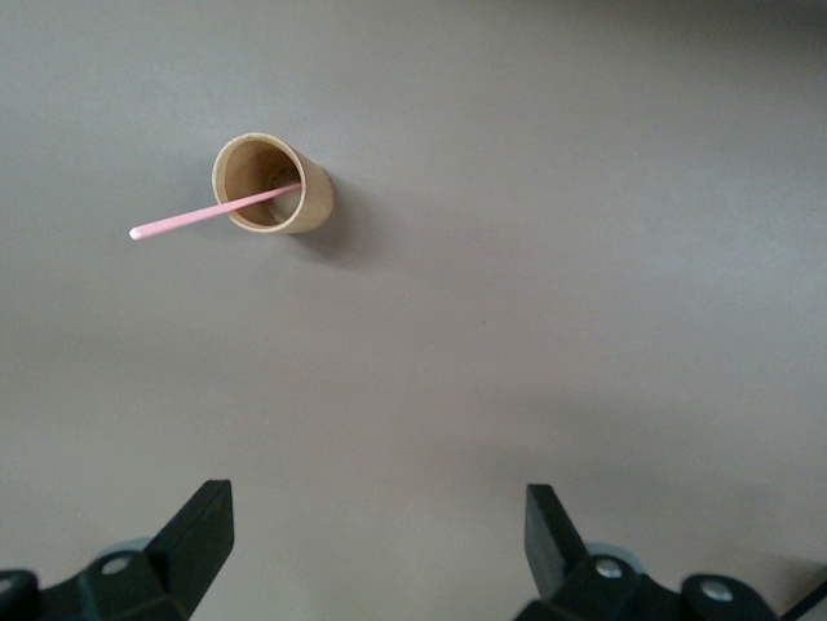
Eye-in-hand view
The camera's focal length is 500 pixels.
A person stands in front of the camera, facing it. Which of their hands, right or left, is nearer to the pink chopstick at (164,225)?
a: left b: right

b: right

Would the centre of the photo get closer to the pink chopstick at (164,225) if the pink chopstick at (164,225) were nudged slightly leftward?
a: no b: yes

a: no

Would someone who claims the tan-orange cup at (253,162) lies right of the image centre be mistaken?
a: no b: yes

b: yes

